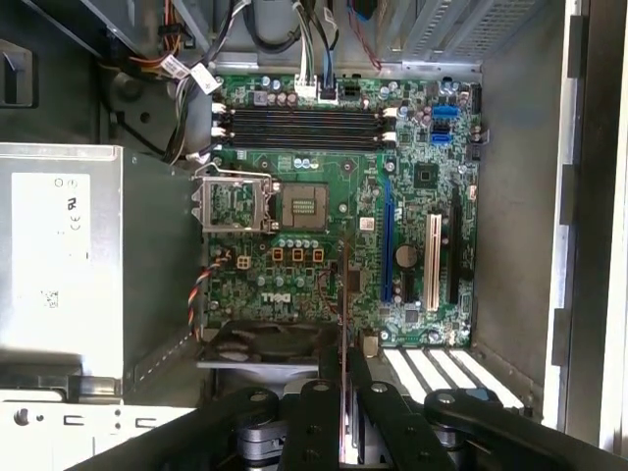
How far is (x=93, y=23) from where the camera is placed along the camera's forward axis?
0.858ft

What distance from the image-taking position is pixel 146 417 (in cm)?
20.1

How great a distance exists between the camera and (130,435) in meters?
0.203

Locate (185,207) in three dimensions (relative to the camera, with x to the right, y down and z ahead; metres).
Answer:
(-0.104, -0.026, 0.314)

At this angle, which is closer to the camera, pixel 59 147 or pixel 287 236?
pixel 59 147

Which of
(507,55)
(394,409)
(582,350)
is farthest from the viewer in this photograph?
(507,55)

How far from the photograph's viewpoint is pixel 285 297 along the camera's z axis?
356mm

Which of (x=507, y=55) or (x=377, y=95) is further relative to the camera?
(x=377, y=95)

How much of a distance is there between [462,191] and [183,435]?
32.2cm

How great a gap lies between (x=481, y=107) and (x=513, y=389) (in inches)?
9.36

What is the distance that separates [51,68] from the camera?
0.294 meters

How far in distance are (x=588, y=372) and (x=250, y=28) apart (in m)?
0.365

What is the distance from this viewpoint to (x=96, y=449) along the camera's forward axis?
20.3cm

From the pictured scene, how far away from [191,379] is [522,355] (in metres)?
0.231

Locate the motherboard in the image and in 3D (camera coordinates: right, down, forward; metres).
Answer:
(324,266), at (0.009, 0.024, 0.355)

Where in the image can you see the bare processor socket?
(302, 208)

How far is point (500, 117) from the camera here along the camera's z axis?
12.36 inches

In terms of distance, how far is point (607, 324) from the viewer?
0.202m

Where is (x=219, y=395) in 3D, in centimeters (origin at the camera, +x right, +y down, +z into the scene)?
(-5.5, 9.0, 22.2)
